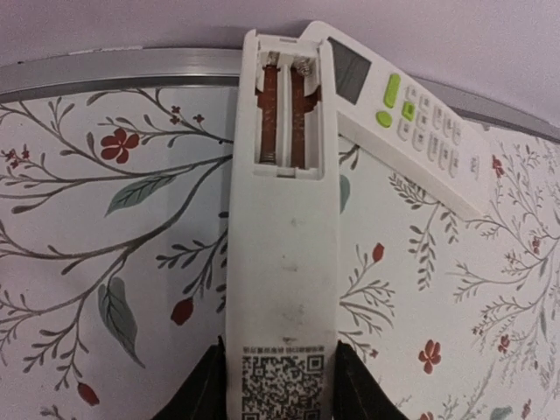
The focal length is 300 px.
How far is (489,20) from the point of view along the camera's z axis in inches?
5.26

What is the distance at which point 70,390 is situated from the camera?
0.079 metres

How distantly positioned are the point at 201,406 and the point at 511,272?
20.3 cm

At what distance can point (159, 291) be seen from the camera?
100mm

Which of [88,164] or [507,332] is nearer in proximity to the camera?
[88,164]

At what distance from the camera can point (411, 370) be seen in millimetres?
119

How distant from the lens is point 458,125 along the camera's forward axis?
0.488ft

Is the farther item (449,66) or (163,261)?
(449,66)

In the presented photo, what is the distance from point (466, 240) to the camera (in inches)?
5.88

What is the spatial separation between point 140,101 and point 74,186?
1.82 inches

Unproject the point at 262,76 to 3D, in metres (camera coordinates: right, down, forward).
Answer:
(-0.006, -0.051, 0.109)

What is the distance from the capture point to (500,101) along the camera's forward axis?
0.760 ft

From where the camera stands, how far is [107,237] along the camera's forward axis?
0.325 feet

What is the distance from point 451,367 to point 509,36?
22.2cm

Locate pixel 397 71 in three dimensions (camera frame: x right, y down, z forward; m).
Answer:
(0.066, -0.074, 0.144)

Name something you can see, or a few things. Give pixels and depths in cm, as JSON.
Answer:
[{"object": "broader white remote", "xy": [402, 115], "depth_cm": 13.6}, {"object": "metal rail", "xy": [115, 71], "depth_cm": 12.7}, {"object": "slim white remote control", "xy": [282, 263], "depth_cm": 8.7}]

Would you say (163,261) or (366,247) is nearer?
(163,261)

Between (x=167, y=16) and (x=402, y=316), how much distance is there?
0.610ft
